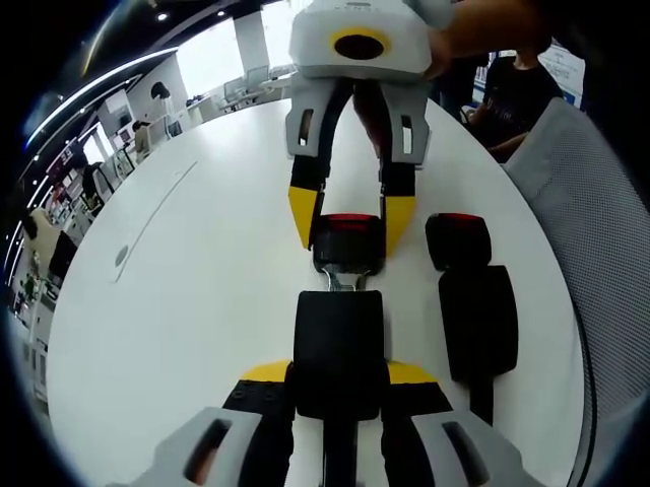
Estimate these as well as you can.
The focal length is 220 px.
The spot at (345, 172) to the spot at (310, 307), how far (centimetres)? Number only.
18.9
Estimate how far from the lens the spot at (345, 172) is. In centimetres, please. Number only.
24.8
What's the depth of the spot at (331, 83) in this frame (centimetres)? Number only.
11.2
Which is more close to camera, the spot at (188, 390) or the spot at (188, 128)?
spot at (188, 390)
What's the depth of the spot at (239, 100) in this frame (centimetres)? Number only.
274.0
i need the depth for the spot at (310, 307)
In centimetres, please. Number only.
11.4
